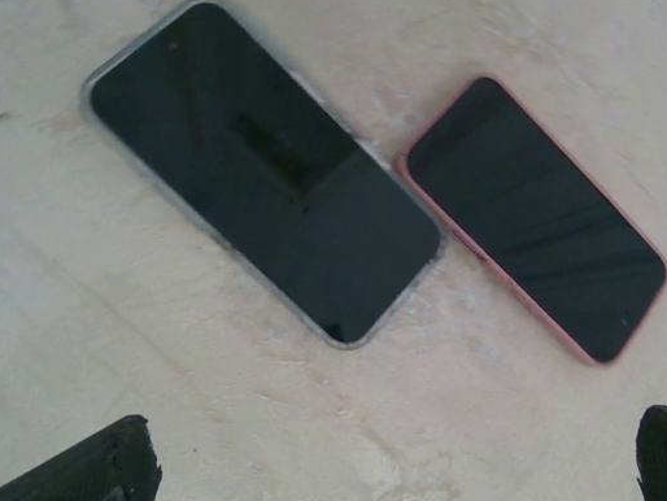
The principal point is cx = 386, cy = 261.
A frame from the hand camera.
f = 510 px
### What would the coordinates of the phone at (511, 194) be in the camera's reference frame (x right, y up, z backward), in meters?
0.060, 0.032, -0.242

